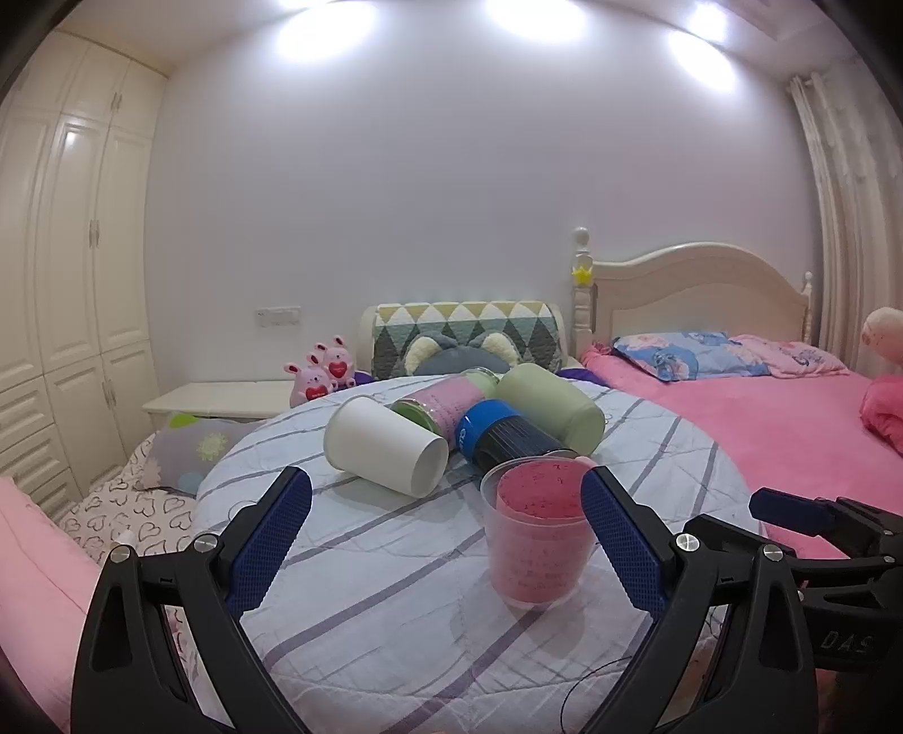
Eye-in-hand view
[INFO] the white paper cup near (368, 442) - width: 5.8 cm.
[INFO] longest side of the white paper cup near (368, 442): 10.2 cm.
